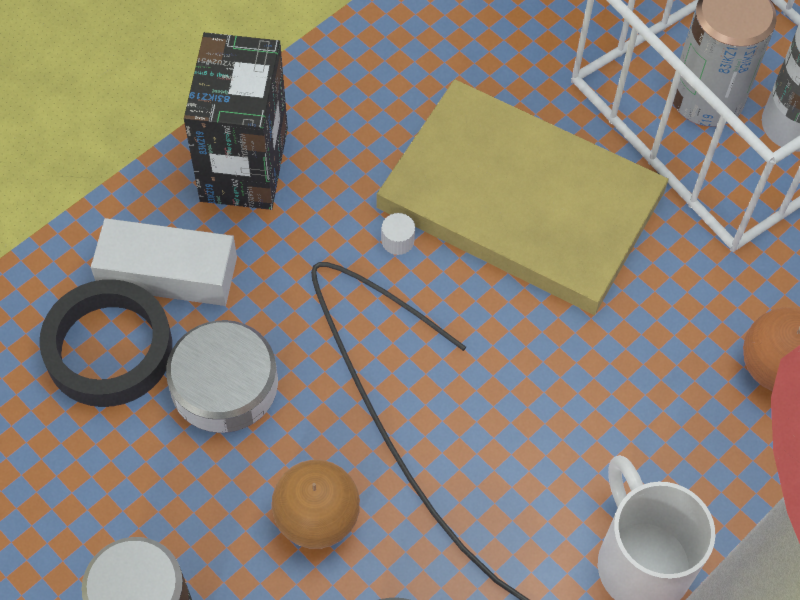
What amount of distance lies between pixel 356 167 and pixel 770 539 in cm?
72.2

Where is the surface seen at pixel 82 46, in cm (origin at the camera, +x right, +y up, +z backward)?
(-48.5, 38.7, -222.4)

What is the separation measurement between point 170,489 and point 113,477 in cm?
4.5

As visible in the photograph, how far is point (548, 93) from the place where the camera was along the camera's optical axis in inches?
51.11

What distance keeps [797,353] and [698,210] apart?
774 millimetres

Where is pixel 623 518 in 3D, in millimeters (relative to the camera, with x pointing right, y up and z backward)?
(165, -162, -1078)

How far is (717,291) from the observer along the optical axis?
3.960 feet

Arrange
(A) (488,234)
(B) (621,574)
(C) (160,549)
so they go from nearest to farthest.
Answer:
(C) (160,549), (B) (621,574), (A) (488,234)

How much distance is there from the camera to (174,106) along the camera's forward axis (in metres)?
2.175

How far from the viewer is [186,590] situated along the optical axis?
0.985m

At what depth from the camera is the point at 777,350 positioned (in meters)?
1.118

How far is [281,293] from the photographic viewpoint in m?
1.198

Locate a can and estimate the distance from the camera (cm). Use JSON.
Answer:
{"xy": [724, 55], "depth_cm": 119.3}

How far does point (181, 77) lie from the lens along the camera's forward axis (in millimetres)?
2200

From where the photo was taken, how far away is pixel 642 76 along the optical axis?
1309 mm

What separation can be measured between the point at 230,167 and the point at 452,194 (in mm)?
186

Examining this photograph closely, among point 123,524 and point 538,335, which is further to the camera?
point 538,335

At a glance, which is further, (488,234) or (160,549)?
(488,234)
